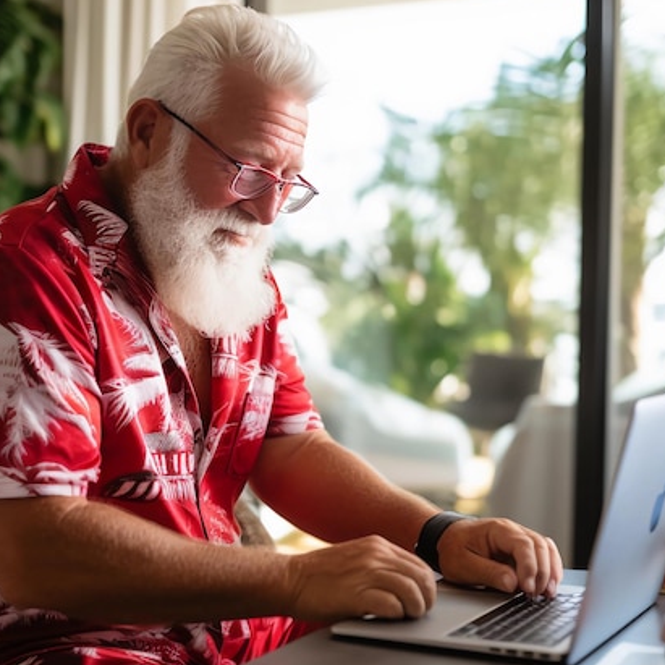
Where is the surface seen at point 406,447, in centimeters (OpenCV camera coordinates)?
(24, 37, 436)

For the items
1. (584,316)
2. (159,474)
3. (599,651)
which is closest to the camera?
(599,651)

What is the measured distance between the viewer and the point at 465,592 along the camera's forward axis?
4.73ft

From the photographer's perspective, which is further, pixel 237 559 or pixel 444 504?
pixel 444 504

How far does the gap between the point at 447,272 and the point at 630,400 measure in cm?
75

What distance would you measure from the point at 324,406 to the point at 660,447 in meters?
3.16

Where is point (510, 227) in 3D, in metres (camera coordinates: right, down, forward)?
(0.55, -0.33, 4.23)

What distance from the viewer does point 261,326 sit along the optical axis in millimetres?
1880

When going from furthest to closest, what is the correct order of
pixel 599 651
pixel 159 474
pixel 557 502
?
1. pixel 557 502
2. pixel 159 474
3. pixel 599 651

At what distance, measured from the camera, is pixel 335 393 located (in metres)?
4.33

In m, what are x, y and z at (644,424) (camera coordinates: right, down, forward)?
(0.25, 0.07, 1.09)

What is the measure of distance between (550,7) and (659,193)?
673mm

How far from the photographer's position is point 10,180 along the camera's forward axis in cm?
363

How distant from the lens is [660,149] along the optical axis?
3795 millimetres

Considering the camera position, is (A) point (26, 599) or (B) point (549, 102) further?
(B) point (549, 102)

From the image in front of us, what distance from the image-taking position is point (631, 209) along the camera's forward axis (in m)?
3.82

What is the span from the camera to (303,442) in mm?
1883

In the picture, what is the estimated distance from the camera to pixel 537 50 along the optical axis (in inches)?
160

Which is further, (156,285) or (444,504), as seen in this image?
(444,504)

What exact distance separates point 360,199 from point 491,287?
497 mm

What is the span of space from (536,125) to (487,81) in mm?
200

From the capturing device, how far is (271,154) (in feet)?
5.61

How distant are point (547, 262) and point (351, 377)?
28.1 inches
